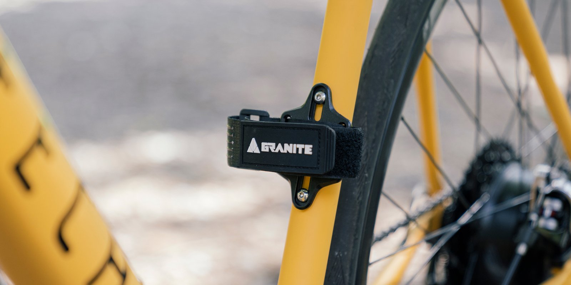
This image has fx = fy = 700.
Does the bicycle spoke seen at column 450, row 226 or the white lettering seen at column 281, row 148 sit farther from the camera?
The bicycle spoke.
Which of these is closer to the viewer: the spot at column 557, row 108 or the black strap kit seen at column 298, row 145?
The black strap kit seen at column 298, row 145.
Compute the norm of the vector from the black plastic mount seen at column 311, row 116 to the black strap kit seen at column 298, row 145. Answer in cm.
2.7cm.
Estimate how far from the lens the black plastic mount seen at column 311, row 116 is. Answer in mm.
432mm.
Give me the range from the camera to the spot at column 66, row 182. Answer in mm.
361mm.
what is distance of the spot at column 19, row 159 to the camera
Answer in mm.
340mm.
